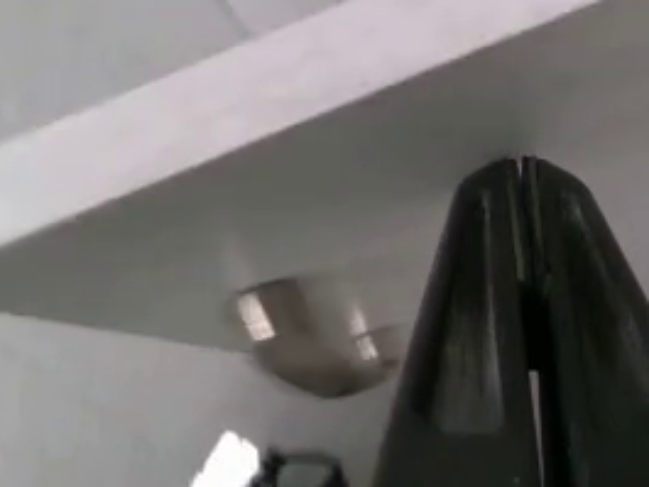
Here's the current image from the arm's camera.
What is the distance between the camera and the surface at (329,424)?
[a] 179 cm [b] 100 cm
b
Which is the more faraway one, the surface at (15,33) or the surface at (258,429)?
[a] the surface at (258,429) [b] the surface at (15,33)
b
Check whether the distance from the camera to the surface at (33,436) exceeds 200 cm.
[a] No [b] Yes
a
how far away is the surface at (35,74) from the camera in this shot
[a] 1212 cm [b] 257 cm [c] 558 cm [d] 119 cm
d
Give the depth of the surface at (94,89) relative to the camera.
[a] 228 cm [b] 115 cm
b
